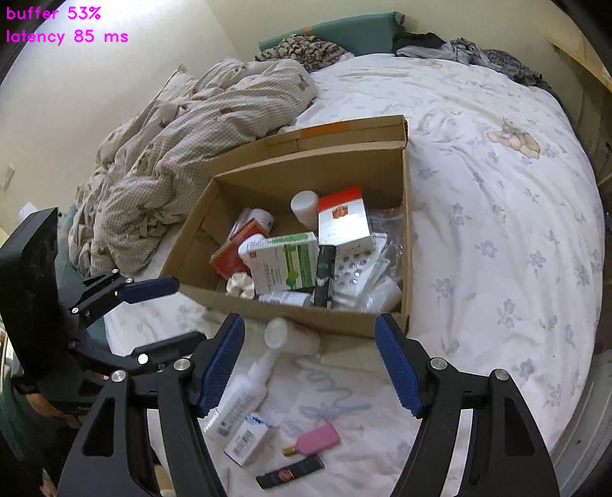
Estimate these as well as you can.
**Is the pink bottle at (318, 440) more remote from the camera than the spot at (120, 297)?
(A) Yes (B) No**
A

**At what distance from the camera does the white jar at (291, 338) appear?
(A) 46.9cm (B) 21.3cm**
B

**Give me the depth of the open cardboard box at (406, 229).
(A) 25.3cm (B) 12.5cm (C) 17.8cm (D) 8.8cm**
C

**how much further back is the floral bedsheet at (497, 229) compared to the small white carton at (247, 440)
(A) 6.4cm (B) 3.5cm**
B

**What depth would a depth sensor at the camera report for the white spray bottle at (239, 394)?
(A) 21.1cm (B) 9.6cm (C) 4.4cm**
A

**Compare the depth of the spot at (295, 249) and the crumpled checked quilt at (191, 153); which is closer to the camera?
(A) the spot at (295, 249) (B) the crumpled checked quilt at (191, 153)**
A

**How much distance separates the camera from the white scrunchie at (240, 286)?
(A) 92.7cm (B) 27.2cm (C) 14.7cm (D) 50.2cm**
B

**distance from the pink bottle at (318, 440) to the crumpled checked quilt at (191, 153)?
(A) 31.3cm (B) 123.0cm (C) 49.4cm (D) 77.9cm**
C

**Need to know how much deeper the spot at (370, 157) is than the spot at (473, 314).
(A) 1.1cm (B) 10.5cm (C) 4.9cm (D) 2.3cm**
C

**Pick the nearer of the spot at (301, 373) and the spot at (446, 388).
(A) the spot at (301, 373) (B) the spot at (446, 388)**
B

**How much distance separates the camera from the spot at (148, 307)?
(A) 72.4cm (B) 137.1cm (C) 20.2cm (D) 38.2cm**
D

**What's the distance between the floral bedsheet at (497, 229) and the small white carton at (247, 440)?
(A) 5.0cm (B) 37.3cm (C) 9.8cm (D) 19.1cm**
B

